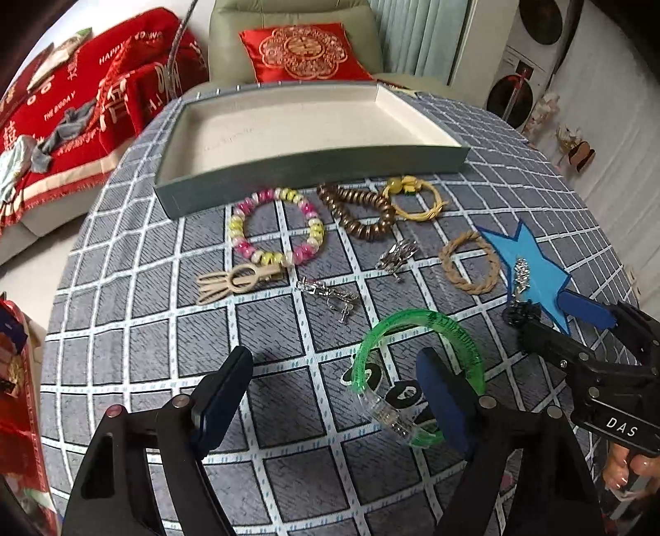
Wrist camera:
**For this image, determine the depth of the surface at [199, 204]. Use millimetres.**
approximately 170mm

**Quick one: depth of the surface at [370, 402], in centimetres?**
approximately 11.6cm

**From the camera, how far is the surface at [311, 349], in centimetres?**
approximately 13.1cm

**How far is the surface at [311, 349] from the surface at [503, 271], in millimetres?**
approximately 161mm

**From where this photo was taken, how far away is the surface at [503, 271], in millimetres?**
approximately 173mm

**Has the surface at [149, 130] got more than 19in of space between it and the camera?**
no

